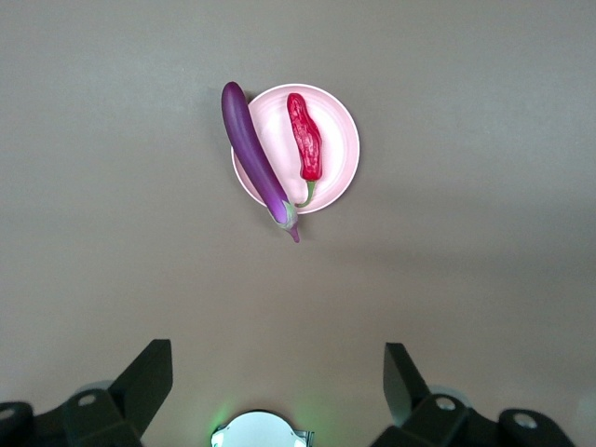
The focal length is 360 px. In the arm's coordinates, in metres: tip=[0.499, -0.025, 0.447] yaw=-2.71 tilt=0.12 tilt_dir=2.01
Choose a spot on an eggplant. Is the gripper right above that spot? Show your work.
Eggplant: pixel (240, 130)
Going straight down, the gripper lands at: (293, 213)
Gap right in the picture ≈ -0.072 m
Gap up in the picture ≈ 0.123 m
Picture right, in the arm's axes = (cos(yaw), sin(yaw)) = (cos(-2.71), sin(-2.71)) = (-0.908, -0.418)
Picture up, in the arm's axes = (-sin(yaw), cos(yaw)) = (0.418, -0.908)
Move = gap right × picture right + gap up × picture up = -0.072 × (-0.908, -0.418) + 0.123 × (0.418, -0.908) = (0.117, -0.082) m
New position = tip + move = (0.499, -0.025) + (0.117, -0.082) = (0.616, -0.107) m
Distance to move = √(0.117² + (-0.082)²) = 0.143 m
Lined up (within 0.02 m)? 0.143 ≥ 0.02, so no
